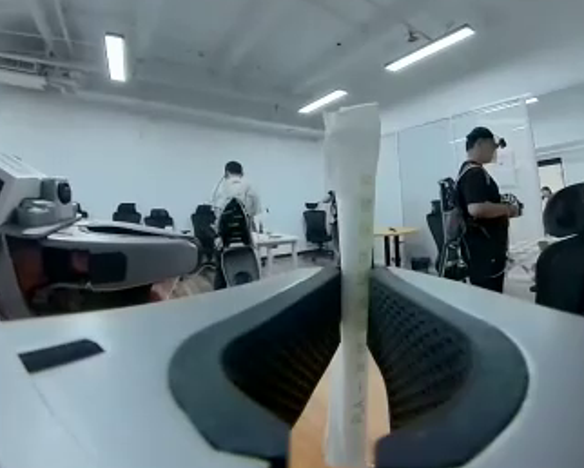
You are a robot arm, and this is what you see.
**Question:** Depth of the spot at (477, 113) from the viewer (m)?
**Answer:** Approximately 2.955 m.

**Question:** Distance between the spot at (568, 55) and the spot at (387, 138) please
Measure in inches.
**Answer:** approx 125.9 in

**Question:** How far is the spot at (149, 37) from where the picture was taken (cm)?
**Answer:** The depth is 352.9 cm.

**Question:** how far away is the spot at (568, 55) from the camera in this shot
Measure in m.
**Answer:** 1.684 m from the camera.

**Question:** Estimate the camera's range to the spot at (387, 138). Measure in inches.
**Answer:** That's 176.2 in.

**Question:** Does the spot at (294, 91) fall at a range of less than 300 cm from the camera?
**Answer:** no

